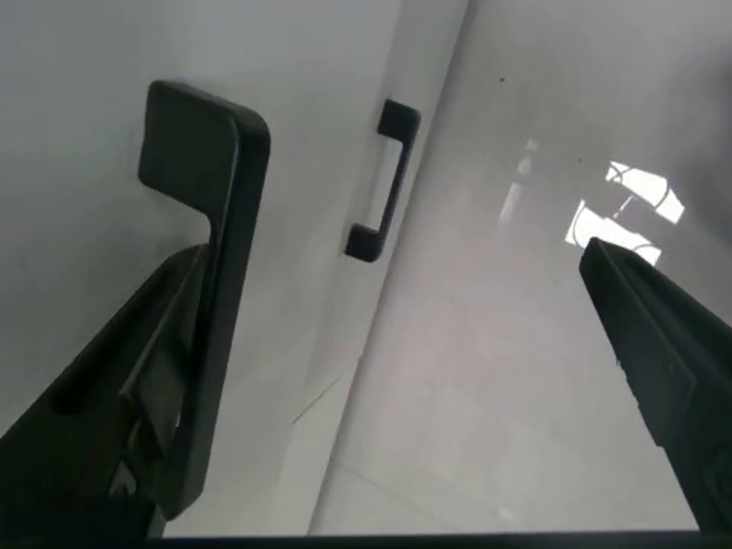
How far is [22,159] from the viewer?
0.117 meters

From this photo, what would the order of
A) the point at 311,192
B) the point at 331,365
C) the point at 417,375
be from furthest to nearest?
the point at 417,375, the point at 331,365, the point at 311,192

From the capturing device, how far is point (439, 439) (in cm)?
58.1

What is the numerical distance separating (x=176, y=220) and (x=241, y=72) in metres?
0.057

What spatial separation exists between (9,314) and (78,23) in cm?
7.6

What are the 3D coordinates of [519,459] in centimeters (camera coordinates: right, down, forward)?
(16.9, 20.6, 54.7)

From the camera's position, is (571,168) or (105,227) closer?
(105,227)

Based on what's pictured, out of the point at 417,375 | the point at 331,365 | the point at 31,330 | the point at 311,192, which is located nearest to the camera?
the point at 31,330

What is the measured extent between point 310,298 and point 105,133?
18.9cm

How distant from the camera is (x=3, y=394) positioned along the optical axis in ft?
0.444

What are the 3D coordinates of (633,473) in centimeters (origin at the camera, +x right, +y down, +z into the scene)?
(27.4, 20.4, 50.4)

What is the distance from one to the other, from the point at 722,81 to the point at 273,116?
406 mm

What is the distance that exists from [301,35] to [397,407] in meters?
0.473

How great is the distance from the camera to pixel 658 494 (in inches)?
19.65

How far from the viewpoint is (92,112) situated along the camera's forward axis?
12.9 cm

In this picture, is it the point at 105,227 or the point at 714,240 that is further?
the point at 714,240

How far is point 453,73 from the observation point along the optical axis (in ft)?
1.620

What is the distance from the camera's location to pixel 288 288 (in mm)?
278

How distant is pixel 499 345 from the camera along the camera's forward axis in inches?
20.87

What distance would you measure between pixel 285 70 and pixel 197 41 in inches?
2.04

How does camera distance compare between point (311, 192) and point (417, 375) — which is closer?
point (311, 192)

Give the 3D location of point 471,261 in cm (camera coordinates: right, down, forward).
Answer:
(11.0, -1.3, 52.4)

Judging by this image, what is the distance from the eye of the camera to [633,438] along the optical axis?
497 millimetres
